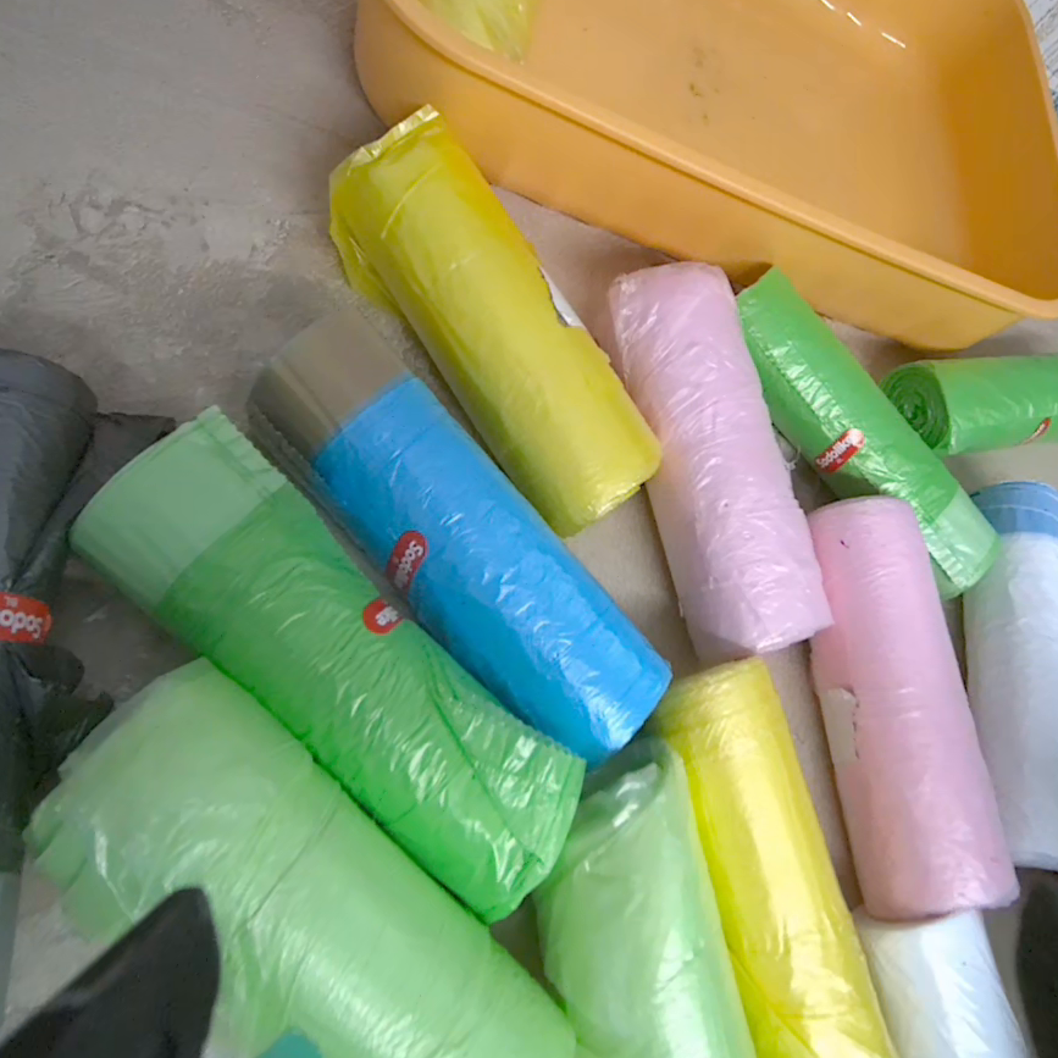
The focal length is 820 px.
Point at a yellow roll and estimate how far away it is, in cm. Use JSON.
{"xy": [430, 243], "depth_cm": 26.2}
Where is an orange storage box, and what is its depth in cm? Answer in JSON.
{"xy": [779, 95], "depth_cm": 43.5}
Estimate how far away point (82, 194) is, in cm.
26.0
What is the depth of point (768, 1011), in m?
0.233
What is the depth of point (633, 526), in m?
0.307
